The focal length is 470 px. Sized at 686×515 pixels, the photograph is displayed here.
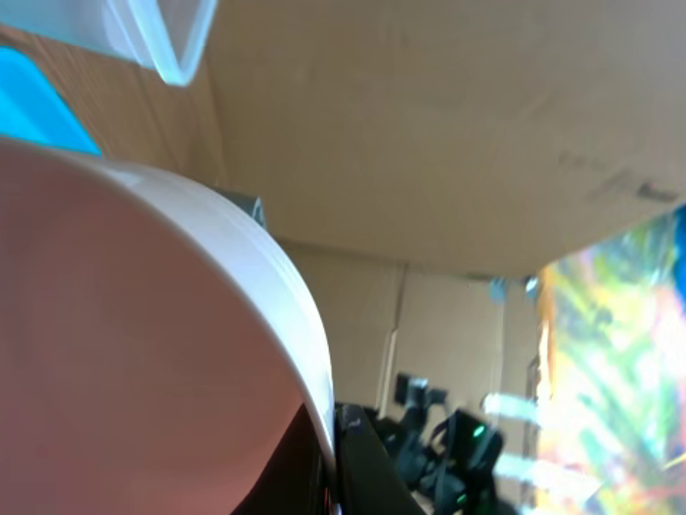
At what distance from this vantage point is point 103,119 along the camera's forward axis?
1.116 feet

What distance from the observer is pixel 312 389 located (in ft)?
0.242

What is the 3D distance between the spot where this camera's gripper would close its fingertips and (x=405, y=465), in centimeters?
49.6

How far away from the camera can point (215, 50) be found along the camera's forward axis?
599 mm

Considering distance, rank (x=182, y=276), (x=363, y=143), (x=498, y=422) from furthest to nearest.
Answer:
1. (x=498, y=422)
2. (x=363, y=143)
3. (x=182, y=276)

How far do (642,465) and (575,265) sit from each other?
0.566 meters

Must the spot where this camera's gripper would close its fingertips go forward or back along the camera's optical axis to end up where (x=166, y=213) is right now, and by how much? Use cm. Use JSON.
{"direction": "back", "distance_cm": 2.5}

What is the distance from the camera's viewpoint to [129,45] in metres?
0.167

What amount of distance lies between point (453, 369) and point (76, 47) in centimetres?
113.3

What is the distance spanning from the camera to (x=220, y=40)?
58.2cm

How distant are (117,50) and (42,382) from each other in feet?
0.411

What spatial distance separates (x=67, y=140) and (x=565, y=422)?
1347 mm

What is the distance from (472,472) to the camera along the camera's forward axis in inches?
23.00

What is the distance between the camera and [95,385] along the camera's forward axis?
13.2 cm

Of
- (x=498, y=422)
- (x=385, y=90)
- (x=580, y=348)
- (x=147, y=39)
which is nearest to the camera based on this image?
(x=147, y=39)

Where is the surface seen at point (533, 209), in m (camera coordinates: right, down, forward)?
(0.358, -0.090, 0.878)

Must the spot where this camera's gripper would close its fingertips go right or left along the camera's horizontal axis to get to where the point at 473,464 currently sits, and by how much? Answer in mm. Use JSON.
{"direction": "right", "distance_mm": 168}

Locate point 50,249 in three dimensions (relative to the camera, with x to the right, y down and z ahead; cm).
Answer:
(-7.3, -0.2, 11.3)

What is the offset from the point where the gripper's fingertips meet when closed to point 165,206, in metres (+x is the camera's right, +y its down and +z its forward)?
(-0.024, -0.042, -0.023)

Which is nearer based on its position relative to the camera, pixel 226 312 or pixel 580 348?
pixel 226 312

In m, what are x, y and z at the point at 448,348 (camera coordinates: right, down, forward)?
(0.279, 0.241, 1.242)

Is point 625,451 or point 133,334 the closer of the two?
point 133,334

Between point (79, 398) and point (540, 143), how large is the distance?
0.701 meters

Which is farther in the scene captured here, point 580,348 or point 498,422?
point 580,348

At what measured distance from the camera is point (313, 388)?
75 millimetres

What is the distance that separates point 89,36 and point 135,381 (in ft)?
0.437

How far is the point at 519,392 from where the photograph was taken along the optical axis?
125.5 cm
